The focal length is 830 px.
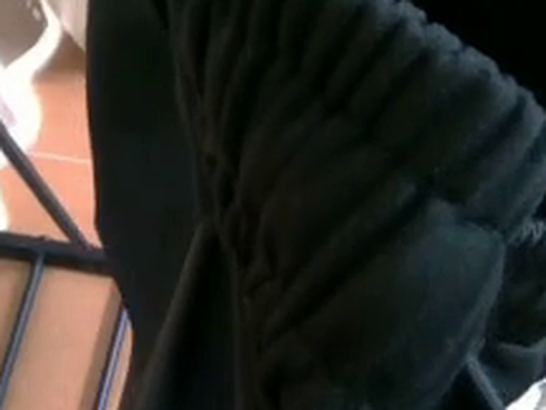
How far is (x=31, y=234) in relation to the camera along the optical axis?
1.367 m

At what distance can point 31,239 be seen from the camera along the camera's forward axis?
52.67 inches

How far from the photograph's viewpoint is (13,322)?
130.9 centimetres

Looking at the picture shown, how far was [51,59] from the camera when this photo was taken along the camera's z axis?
5.004 ft

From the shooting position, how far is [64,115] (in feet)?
4.843

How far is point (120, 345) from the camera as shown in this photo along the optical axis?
4.151 feet

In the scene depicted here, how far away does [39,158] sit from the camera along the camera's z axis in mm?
1442

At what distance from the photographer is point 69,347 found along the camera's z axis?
4.210 feet

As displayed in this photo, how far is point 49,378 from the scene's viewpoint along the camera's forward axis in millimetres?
1265
